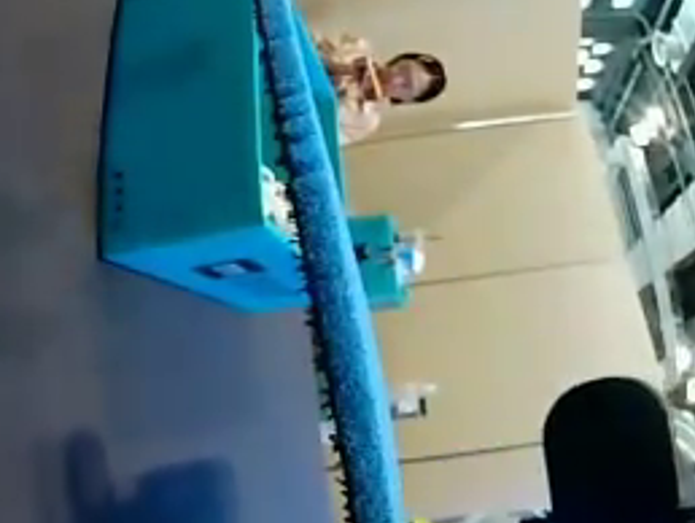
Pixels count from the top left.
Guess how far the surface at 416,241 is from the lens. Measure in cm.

214.7

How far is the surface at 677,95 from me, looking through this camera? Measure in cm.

573.2

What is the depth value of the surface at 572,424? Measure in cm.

26.0

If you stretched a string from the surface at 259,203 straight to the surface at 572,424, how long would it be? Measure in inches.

9.9

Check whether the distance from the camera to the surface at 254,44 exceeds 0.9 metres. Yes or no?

no

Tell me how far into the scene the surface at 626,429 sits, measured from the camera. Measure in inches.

9.6

